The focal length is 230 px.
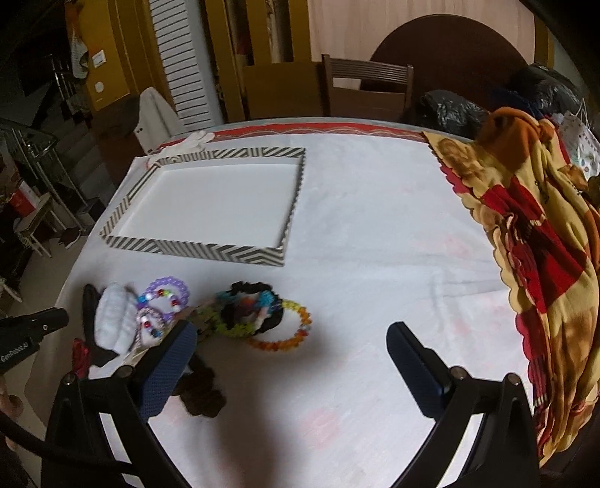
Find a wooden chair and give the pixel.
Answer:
[368,90]

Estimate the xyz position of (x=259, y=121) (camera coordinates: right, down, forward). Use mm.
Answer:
(-86, -379, 563)

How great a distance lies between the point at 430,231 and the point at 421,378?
283 millimetres

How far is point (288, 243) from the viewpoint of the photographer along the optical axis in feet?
0.962

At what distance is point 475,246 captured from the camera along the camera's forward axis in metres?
0.266

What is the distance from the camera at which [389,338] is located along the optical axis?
0.101 m

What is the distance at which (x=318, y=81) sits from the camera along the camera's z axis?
29.45 inches

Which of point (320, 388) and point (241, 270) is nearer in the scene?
point (320, 388)

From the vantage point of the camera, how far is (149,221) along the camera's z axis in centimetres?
34.7

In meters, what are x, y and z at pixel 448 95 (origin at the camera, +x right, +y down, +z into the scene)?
(0.587, -0.597, 0.534)

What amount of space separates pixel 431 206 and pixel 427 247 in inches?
3.75

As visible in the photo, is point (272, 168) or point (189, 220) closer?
point (189, 220)

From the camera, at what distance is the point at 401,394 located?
175 mm

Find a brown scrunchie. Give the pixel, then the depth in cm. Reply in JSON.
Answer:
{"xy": [201, 394], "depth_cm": 17.3}

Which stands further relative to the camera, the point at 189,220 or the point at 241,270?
the point at 189,220

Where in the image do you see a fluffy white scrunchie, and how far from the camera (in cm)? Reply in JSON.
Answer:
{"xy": [113, 319], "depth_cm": 19.2}

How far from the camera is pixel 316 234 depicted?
0.980 ft

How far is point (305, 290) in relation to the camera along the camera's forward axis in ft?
0.830

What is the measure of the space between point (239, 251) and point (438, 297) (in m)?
0.242

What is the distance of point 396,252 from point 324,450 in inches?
9.50
